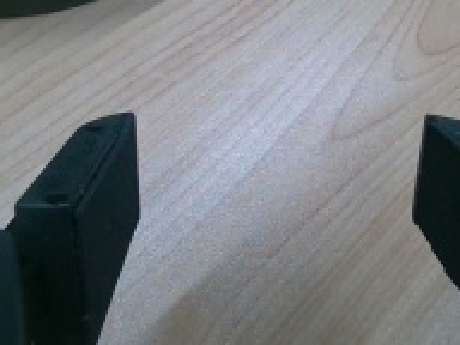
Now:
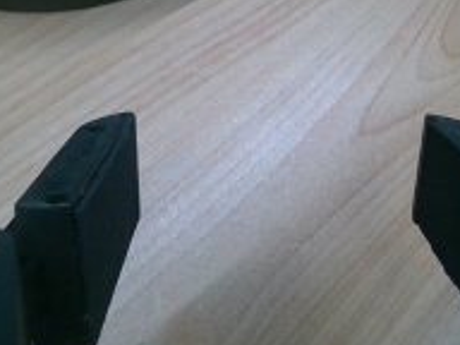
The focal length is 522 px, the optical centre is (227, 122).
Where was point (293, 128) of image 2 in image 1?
[262, 134]
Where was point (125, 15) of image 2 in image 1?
[90, 19]
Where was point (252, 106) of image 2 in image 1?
[220, 112]
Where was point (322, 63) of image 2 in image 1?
[293, 64]
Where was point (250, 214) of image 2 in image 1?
[216, 227]
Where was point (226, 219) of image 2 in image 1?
[191, 233]
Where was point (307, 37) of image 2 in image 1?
[279, 37]
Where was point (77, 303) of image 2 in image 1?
on the gripper
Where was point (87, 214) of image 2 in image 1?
on the gripper
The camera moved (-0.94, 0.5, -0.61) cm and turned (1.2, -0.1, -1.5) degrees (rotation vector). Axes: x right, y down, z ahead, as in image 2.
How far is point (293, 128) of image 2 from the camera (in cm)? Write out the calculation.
In image 1: (262, 134)
Lens distortion: small
With the camera's turn undone = (262, 134) rotated by (-1.2, 0.1, 1.5) degrees = (262, 146)
Parallax in x = 262 - 293 = -31 px
Pixels from centre = 262 - 227 = 35 px
Depth = (focal length · move right - pixels from centre · move ahead) / parallax = (522 · (-0.94) - 35 · (-0.61)) / (-31) = (-490.68 - (-21.35)) / (-31) = -469.33 / (-31) = 15.1 cm
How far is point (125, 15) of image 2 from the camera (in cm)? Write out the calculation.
In image 1: (90, 19)
Lens distortion: small
With the camera's turn undone = (90, 19) rotated by (-1.2, 0.1, 1.5) degrees = (94, 27)
Parallax in x = 94 - 125 = -31 px
Pixels from centre = 94 - 227 = -133 px
Depth = (focal length · move right - pixels from centre · move ahead) / parallax = (522 · (-0.94) - (-133) · (-0.61)) / (-31) = (-490.68 - 81.13) / (-31) = -571.81 / (-31) = 18.4 cm
